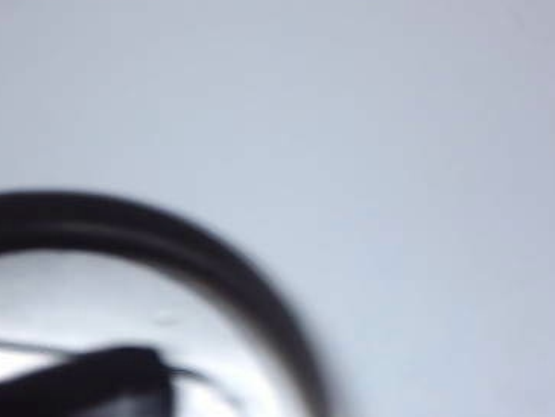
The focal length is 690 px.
Give the depth of the spot at (438, 215) relative to the camera. Use m. Answer: around 0.260 m
Checking: how far is the spot at (444, 124) from my camera right now, in m? Answer: around 0.300 m
how far away is the spot at (318, 364) from the spot at (456, 401)
Use m. Answer: around 0.042 m
which of the spot at (475, 362) and the spot at (122, 98) does the camera see from farther away Answer: the spot at (122, 98)
